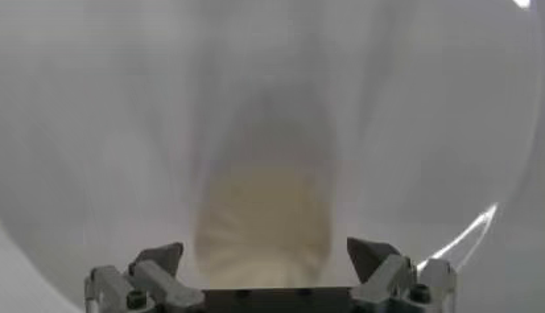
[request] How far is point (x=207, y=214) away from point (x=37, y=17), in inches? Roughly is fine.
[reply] From point (x=207, y=214) to point (x=37, y=17) it is 6 inches.
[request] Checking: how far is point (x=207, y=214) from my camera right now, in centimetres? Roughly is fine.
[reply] Along the camera's viewing axis, point (x=207, y=214) is 26 centimetres out.
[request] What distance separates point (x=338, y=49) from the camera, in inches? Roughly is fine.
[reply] Point (x=338, y=49) is at a depth of 10 inches.
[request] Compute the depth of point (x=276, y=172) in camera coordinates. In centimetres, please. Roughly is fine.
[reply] Relative to the camera, point (x=276, y=172) sits at a depth of 26 centimetres.
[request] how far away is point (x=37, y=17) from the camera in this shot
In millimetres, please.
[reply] In camera coordinates, point (x=37, y=17) has a depth of 219 millimetres.
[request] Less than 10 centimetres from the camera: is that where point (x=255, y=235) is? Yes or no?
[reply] No
